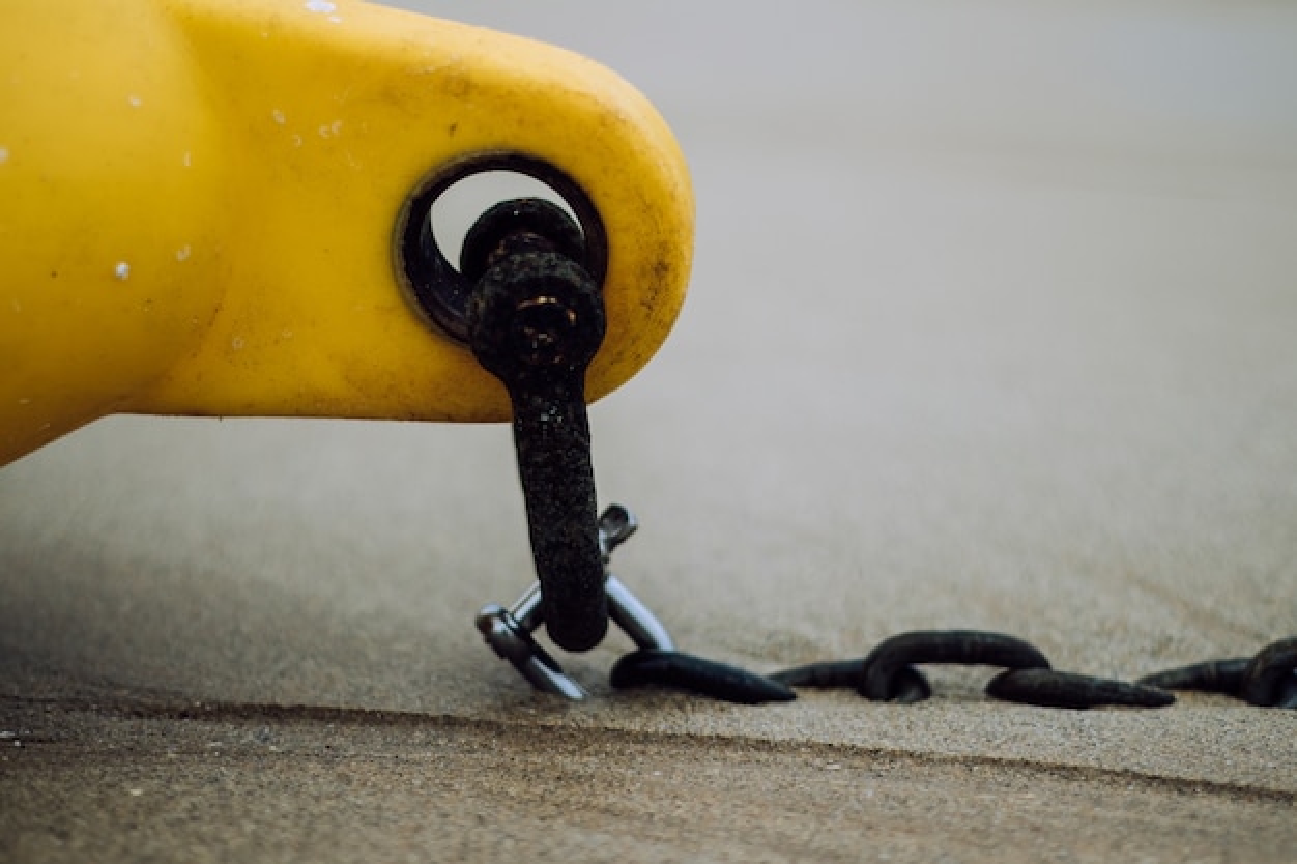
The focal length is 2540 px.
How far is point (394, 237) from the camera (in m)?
0.70
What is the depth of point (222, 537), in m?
0.91
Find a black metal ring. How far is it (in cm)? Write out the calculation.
Location: (431, 260)
Endpoints: (396, 274), (583, 189)
Apparent size = sqrt((583 - 396)**2 + (274 - 189)**2) = 205 px
Physical size ~ 5.7 cm
Depth = focal length * physical size / apparent size = 2540 * 5.7 / 205 = 70.6 cm
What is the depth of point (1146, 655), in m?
0.80
